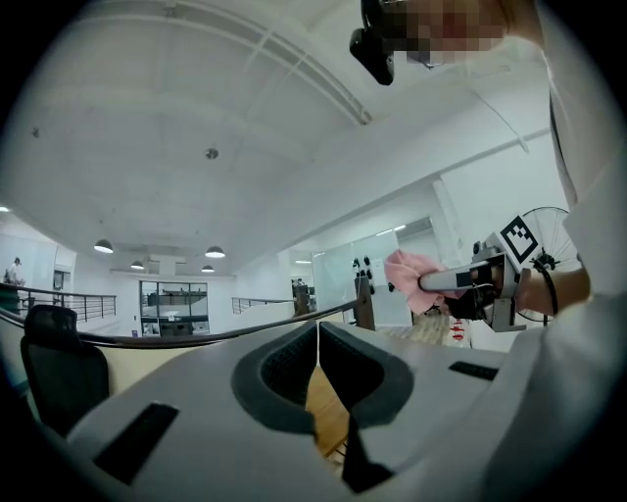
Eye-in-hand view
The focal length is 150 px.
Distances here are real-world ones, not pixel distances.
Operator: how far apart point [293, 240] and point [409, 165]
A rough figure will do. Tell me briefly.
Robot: About 2.2 meters.
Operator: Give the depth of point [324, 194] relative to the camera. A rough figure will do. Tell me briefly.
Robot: Around 2.3 meters.
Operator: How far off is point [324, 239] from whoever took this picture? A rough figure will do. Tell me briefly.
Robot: About 4.3 meters.
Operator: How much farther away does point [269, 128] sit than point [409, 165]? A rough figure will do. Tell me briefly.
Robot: Around 0.5 meters deeper.
